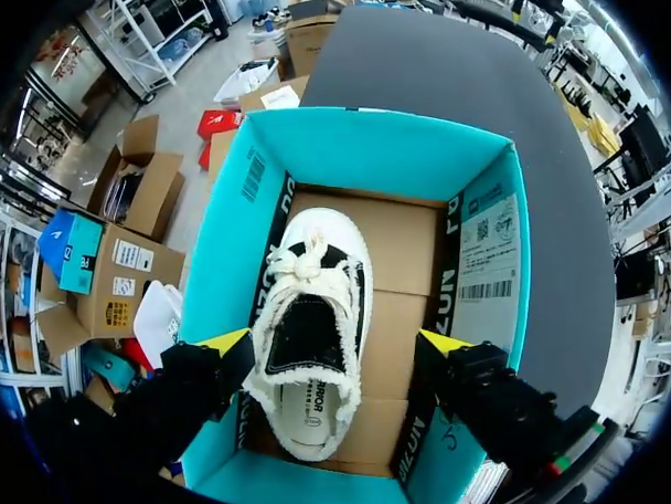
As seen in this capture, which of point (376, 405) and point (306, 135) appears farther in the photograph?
point (376, 405)

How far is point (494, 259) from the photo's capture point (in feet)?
0.50

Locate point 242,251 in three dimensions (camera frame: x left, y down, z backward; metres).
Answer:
(0.078, 0.000, -0.185)

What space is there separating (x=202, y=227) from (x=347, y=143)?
0.13 meters

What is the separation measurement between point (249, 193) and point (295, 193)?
11.2cm

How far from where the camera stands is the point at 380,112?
14.3 cm

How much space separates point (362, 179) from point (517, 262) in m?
0.17

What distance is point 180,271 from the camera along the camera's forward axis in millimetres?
1109

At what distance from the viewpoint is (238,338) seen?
0.09 metres

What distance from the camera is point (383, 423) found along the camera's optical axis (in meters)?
0.22

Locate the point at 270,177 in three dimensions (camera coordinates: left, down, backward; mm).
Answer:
(61, -71, -209)

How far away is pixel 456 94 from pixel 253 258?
1.455ft

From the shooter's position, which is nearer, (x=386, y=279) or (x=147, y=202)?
(x=386, y=279)

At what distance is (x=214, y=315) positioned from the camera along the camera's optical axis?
15.7cm

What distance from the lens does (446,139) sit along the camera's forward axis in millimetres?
154

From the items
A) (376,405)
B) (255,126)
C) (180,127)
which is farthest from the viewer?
(180,127)

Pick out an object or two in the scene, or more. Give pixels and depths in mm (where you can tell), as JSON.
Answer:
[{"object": "open teal shoebox", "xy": [366, 157], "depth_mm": 201}, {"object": "white canvas shoe", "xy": [308, 346]}]

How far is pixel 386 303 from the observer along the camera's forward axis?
258 mm
